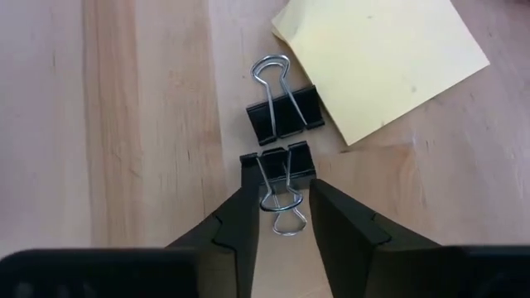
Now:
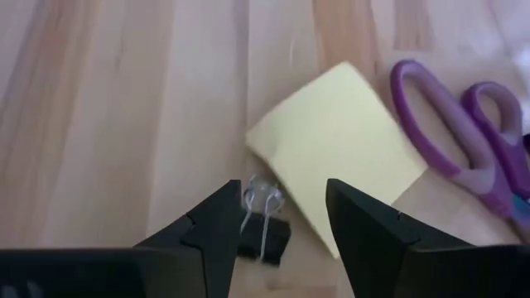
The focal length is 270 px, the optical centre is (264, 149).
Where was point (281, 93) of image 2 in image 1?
out of view
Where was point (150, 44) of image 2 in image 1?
out of view
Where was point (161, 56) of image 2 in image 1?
out of view
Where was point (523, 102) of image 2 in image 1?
out of view
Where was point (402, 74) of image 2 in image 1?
out of view
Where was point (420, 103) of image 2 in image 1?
out of view
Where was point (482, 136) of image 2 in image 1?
out of view
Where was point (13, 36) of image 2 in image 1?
out of view
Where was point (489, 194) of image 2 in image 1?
out of view
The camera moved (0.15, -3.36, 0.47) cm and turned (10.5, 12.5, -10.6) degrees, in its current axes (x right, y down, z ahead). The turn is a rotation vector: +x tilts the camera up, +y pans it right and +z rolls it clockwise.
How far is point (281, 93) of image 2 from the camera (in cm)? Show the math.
Match in image 1: out of view, so can't triangulate
Estimated depth ≈ 15.8 cm
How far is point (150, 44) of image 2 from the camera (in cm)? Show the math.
Match in image 1: out of view, so can't triangulate
Estimated depth ≈ 15.8 cm
